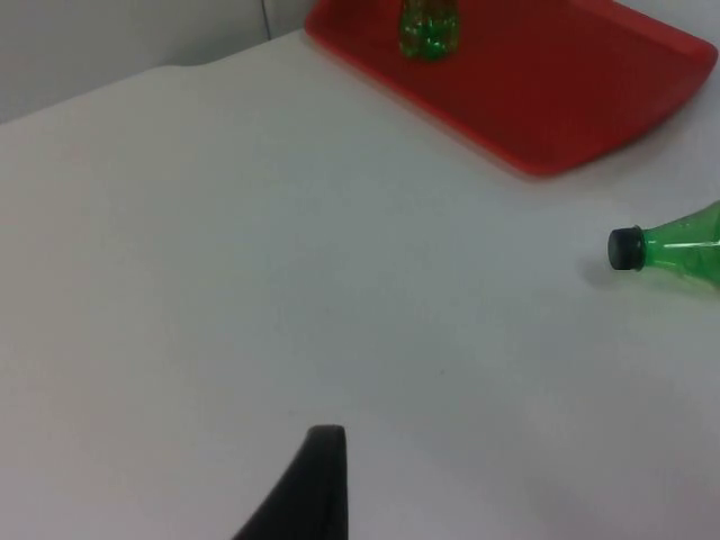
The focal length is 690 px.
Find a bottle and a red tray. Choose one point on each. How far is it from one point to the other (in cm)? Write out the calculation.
Bottle: pixel (429, 21), depth ≈ 66.9 cm
Red tray: pixel (554, 83), depth ≈ 65.4 cm
Gap in the image plane ≈ 13.3 cm
Depth gap = 66.9 - 65.4 = 1.5 cm
Straight-line distance = sqrt(gap in the image plane^2 + depth gap^2) = sqrt(13.3^2 + 1.5^2) = 13.4 cm
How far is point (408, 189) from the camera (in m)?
0.58
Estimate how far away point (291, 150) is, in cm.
62.2
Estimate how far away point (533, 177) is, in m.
0.58
